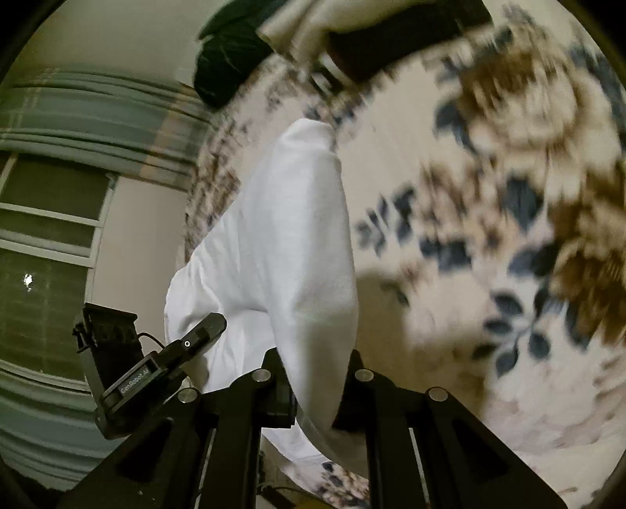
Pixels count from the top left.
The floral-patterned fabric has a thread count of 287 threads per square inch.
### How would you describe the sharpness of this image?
Somewhat soft and grainy.

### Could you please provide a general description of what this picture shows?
A black robotic gripper holds a white cloth over a floral-patterned fabric surface, with darker folded fabrics beyond it and a window with a blue-grey curtain to the left.

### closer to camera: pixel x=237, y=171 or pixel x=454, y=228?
Pixel x=454, y=228.

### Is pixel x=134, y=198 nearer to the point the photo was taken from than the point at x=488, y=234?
No.

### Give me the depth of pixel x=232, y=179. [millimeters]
Approx. 637mm.

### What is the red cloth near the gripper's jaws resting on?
The cloth near the jaws is white rather than red, and it rests on a floral-patterned fabric surface.

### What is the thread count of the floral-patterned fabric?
287 threads per square inch.

